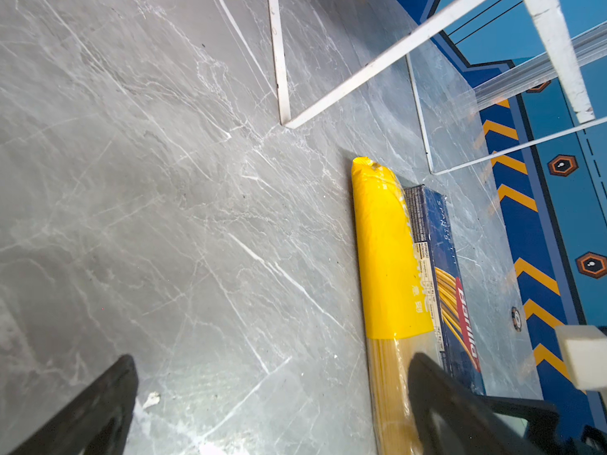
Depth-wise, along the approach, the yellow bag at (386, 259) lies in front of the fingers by 137 mm.
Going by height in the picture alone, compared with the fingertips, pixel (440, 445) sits lower.
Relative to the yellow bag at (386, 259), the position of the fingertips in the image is lower.
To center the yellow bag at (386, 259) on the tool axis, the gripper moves 100 mm to the right and 56 mm down.
